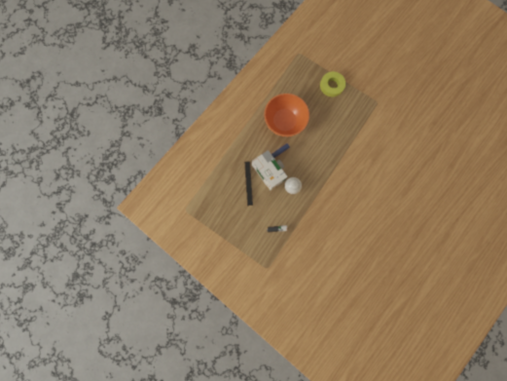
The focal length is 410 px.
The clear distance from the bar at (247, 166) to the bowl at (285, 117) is 0.097 meters.
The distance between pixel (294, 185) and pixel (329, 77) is 0.323 meters.
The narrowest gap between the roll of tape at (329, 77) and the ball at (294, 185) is 0.254 meters.
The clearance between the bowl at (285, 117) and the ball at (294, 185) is 0.107 meters.
